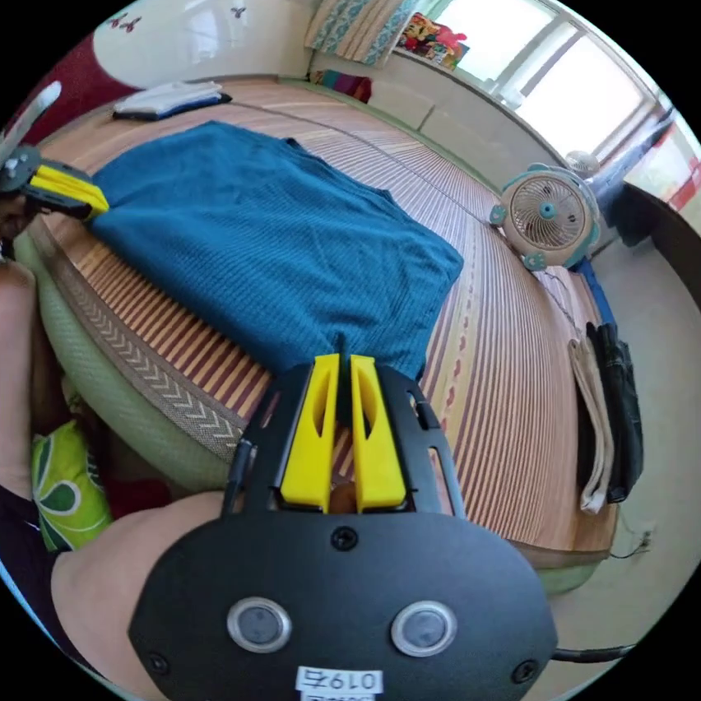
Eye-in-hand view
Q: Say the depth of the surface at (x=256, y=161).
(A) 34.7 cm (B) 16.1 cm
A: (A)
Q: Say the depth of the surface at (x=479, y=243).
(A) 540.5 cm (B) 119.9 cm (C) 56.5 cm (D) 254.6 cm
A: (C)
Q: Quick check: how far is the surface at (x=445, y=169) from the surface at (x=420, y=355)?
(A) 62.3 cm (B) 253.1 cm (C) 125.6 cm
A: (C)
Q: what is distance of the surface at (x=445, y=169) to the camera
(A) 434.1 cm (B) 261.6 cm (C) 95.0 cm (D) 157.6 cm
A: (C)
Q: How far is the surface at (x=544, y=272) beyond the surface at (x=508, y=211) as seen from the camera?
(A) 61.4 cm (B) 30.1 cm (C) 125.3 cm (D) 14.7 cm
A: (D)
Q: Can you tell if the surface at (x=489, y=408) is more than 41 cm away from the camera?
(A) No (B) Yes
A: (A)
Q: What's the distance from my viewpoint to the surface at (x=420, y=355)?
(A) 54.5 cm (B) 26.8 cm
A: (B)
